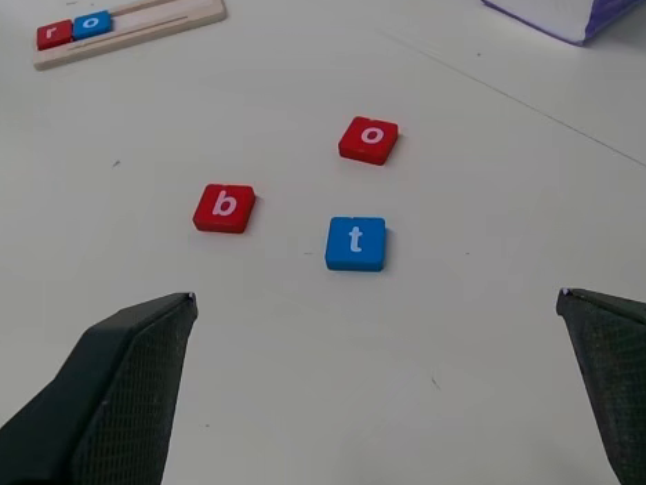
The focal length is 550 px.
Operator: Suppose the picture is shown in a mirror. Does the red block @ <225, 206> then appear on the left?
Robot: no
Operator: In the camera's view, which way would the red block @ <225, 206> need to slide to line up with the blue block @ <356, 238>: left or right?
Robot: right
